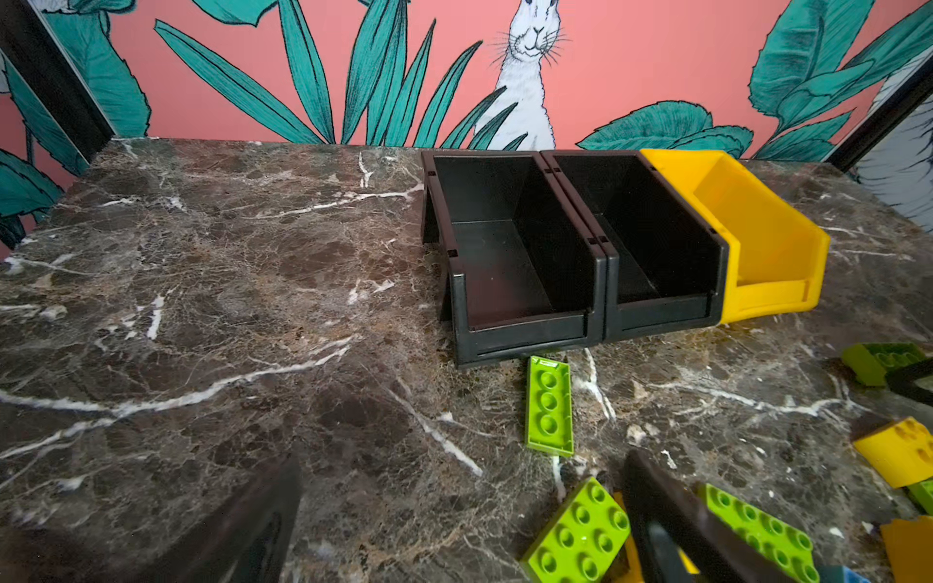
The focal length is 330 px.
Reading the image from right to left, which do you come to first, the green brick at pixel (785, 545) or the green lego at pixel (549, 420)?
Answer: the green brick
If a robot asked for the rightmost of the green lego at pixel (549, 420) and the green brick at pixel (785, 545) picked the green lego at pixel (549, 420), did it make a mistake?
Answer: yes
